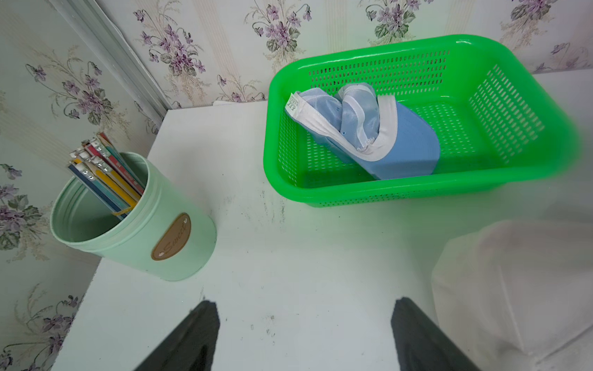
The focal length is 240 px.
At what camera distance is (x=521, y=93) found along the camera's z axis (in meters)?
0.30

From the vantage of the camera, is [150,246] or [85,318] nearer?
[150,246]

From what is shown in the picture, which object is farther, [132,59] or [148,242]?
[132,59]

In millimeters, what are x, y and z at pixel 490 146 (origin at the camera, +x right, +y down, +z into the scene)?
(306, -58, 357)

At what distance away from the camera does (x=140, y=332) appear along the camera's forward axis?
334 mm

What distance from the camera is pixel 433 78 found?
0.41 m

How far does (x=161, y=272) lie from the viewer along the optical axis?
0.32 meters

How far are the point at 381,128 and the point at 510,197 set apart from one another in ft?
0.68

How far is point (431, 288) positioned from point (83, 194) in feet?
1.41

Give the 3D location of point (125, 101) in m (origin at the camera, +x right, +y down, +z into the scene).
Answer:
(-0.364, -0.170, 0.514)

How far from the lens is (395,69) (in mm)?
406

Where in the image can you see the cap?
[538,278]

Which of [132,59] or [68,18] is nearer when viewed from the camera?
[68,18]

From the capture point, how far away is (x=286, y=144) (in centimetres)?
37.2

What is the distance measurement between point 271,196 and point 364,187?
0.18m

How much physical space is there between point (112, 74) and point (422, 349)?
63.6 centimetres

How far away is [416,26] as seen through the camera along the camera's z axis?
41.7 cm

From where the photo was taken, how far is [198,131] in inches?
20.18
